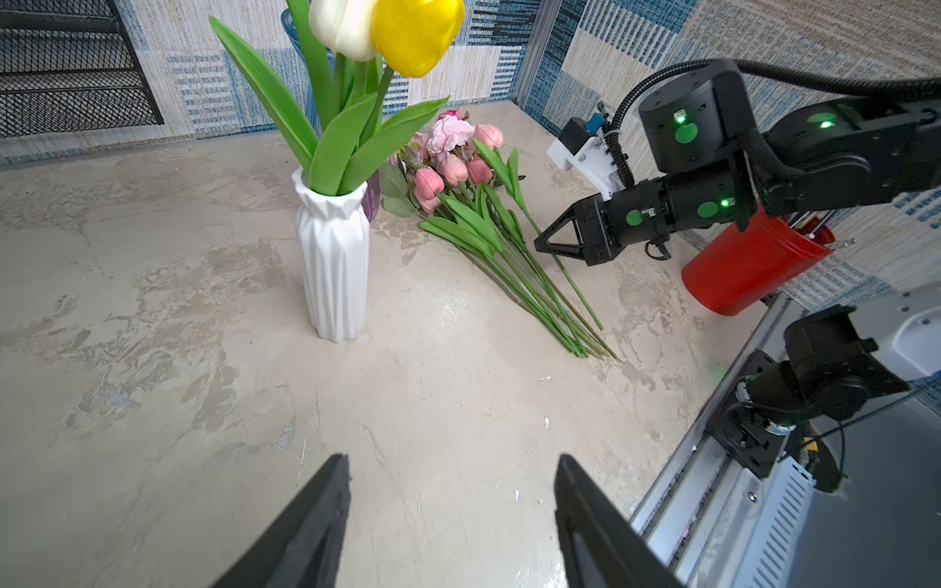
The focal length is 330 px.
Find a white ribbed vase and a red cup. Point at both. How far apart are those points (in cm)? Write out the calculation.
White ribbed vase: pixel (334, 265), depth ~ 27.4 cm
Red cup: pixel (748, 265), depth ~ 48.8 cm
Gap in the image plane ~ 53.7 cm
Depth gap = 48.8 - 27.4 = 21.4 cm
Straight-line distance = sqrt(gap in the image plane**2 + depth gap**2) = sqrt(53.7**2 + 21.4**2) = 57.8 cm
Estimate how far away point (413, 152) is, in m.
0.541
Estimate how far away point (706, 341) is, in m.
0.499
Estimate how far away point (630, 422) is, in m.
0.389
